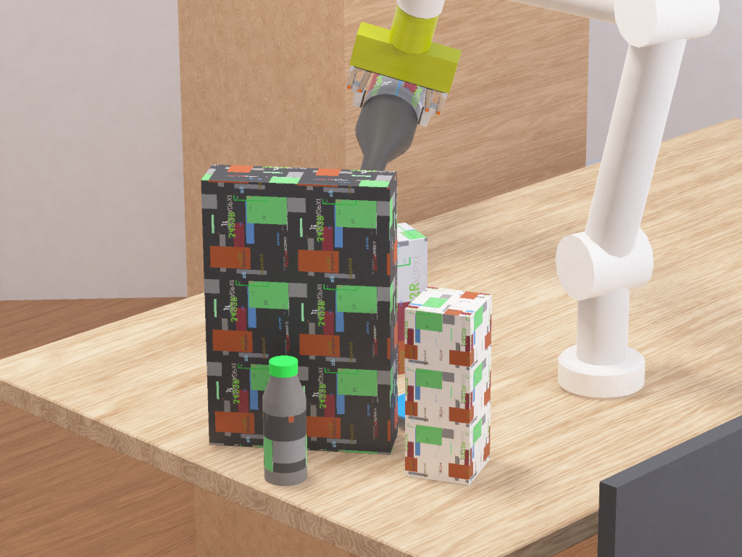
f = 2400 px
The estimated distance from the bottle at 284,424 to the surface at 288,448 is 0.03m.
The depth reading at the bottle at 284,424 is 2.53m.
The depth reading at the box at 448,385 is 2.52m.
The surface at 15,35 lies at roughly 5.40m from the camera.
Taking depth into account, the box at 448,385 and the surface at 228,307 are 0.26m apart.
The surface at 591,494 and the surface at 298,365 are 0.35m apart.
